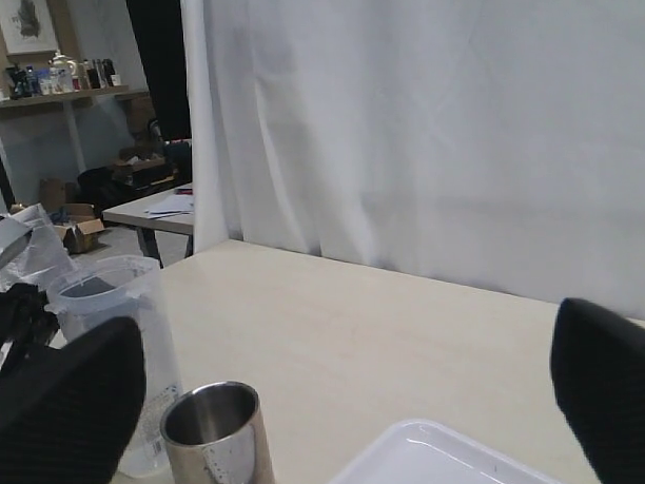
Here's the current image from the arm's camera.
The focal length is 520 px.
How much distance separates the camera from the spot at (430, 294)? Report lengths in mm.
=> 695
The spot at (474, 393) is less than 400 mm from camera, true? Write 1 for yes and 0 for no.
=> 0
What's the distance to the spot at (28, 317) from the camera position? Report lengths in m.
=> 0.417
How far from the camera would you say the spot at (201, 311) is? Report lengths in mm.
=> 730
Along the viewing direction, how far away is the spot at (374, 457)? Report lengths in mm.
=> 426
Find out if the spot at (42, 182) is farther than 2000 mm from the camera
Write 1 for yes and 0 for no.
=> 1
